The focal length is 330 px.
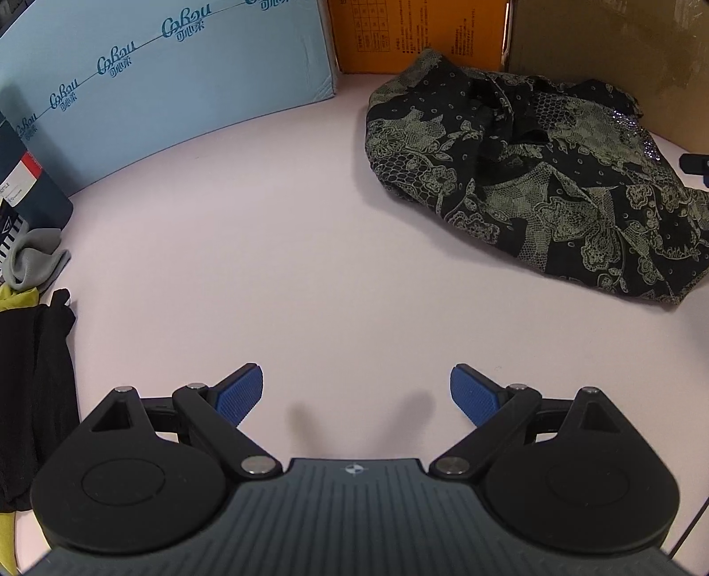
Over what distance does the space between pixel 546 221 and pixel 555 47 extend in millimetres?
235

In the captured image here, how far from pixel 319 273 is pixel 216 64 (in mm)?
245

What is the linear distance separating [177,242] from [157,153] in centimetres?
17.6

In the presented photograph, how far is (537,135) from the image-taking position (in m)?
0.241

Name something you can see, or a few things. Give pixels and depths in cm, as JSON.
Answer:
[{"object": "pale counter", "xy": [309, 247], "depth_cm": 21.9}, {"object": "orange box", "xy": [416, 35], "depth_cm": 27.5}, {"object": "light blue box", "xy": [177, 75], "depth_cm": 24.0}]

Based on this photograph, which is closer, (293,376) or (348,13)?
(293,376)

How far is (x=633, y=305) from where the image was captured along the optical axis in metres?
0.168

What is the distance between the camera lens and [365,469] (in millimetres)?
61

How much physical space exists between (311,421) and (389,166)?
0.571 feet

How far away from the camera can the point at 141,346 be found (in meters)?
0.199

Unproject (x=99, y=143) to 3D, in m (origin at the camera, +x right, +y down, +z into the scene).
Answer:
(-0.311, -0.180, 0.273)

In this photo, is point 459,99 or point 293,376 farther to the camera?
point 459,99

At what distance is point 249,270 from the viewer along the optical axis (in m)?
0.216

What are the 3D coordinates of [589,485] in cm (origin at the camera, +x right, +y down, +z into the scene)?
(4.7, 3.9, 4.5)

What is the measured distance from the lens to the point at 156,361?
0.192m

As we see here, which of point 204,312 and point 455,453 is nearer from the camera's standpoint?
point 455,453

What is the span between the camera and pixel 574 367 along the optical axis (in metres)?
0.158

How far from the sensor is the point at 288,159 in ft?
0.879
